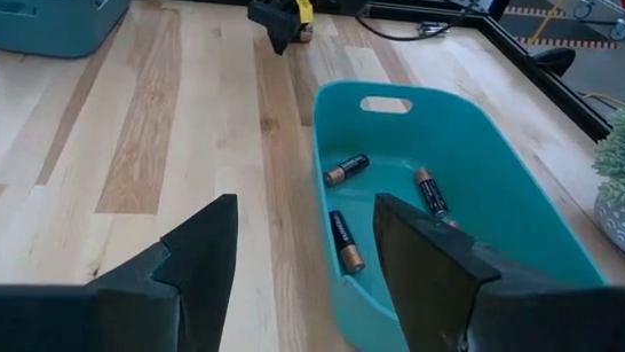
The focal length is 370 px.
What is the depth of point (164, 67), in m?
0.436
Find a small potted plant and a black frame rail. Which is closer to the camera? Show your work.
Small potted plant: pixel (612, 149), depth ≈ 30.6 cm
Black frame rail: pixel (394, 7), depth ≈ 62.6 cm
Compare the depths: 30.6 < 62.6
Closer to the camera: small potted plant
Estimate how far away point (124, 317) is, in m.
0.043
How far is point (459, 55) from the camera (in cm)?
56.1
